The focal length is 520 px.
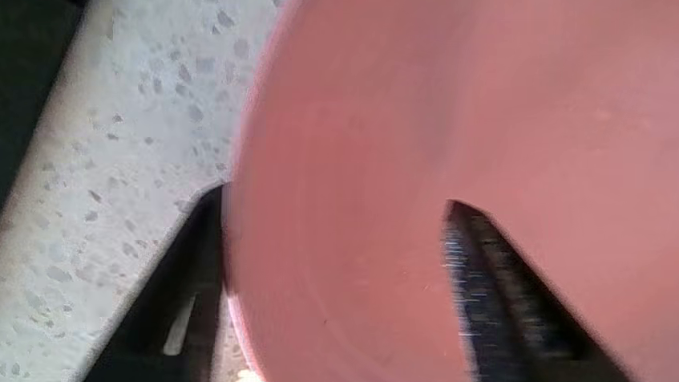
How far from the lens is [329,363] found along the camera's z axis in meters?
0.15

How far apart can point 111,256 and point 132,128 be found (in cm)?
3.5

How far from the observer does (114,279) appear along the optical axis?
5.25 inches

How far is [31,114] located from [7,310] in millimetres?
53

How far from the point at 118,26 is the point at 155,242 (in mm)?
54

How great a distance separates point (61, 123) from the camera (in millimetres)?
117

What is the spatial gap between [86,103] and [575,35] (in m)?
0.13

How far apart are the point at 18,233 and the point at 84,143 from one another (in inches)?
1.14

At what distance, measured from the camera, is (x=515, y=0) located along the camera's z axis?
141 millimetres

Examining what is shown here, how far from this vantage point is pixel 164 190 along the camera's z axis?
0.13m

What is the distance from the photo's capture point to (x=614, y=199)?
18.0cm

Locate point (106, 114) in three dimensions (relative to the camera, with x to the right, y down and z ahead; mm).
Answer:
(-55, -18, 120)

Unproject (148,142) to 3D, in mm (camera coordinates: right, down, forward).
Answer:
(-47, -12, 125)

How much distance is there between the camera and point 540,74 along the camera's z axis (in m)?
0.15

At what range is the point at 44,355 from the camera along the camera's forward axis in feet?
0.44

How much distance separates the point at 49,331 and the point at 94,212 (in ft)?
0.12

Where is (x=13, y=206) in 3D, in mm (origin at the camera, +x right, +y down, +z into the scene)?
(-79, 4, 119)

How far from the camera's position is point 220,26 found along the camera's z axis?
121mm
